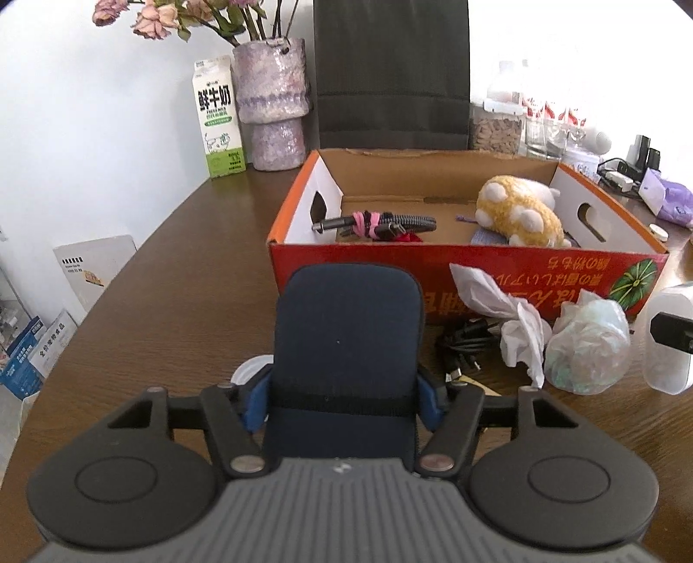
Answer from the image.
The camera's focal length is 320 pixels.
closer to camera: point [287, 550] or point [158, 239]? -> point [287, 550]
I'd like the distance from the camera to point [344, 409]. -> 0.126 metres
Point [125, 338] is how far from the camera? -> 0.237 metres
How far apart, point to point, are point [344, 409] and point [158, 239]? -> 0.372 metres
